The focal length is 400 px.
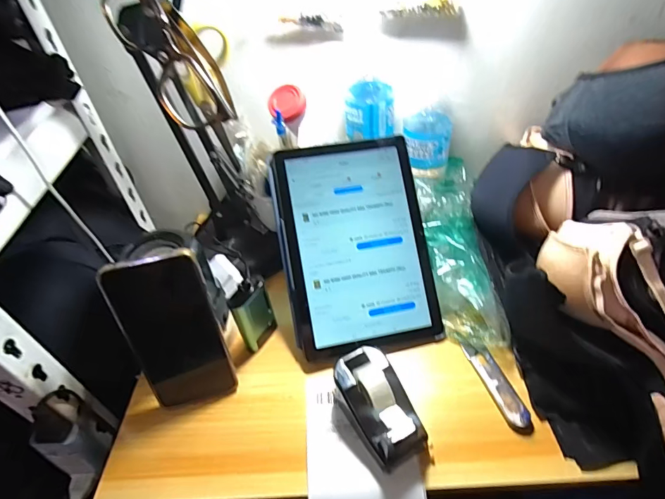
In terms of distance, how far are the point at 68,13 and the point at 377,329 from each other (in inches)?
18.69

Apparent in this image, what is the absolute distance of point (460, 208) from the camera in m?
0.503

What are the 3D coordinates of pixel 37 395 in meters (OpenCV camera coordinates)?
(-0.251, 0.125, 0.357)

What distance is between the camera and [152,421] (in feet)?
1.346

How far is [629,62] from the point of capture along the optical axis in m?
0.388

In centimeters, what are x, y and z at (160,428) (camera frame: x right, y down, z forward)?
(-16.8, 17.6, 40.3)

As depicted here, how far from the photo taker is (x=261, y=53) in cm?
46.7

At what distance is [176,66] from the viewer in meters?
0.387

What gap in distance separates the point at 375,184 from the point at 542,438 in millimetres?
305

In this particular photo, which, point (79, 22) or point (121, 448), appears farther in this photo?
point (79, 22)

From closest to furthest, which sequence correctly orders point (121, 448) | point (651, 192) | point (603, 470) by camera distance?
point (603, 470)
point (121, 448)
point (651, 192)

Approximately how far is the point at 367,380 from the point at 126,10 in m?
0.393

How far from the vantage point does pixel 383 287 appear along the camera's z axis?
44.3cm

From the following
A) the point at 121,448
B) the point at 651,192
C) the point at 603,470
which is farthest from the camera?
the point at 651,192

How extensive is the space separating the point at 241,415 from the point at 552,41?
542 mm

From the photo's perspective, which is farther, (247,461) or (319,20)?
(319,20)

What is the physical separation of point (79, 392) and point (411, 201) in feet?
1.291

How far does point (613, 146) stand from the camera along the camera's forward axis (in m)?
0.363

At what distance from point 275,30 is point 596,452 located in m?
0.534

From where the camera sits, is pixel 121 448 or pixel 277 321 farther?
pixel 277 321

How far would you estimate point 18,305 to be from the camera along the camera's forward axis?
0.367m

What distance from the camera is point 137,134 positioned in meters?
0.549

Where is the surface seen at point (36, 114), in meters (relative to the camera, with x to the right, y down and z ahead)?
(-0.276, -0.126, 0.391)
